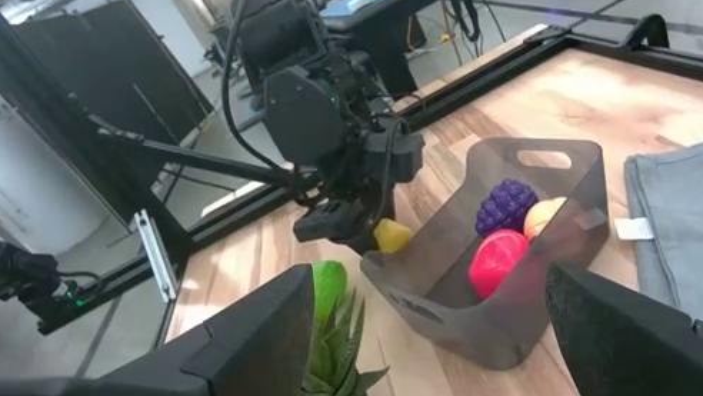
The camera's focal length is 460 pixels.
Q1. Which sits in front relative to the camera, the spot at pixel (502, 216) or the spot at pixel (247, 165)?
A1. the spot at pixel (502, 216)

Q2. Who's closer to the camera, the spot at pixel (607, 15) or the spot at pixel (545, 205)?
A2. the spot at pixel (545, 205)

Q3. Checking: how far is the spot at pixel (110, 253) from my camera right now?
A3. about 340.6 cm

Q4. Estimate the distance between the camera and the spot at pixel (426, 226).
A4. about 43.5 cm

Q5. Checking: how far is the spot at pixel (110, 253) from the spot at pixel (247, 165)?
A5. about 309.9 cm

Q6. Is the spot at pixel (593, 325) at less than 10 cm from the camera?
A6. yes

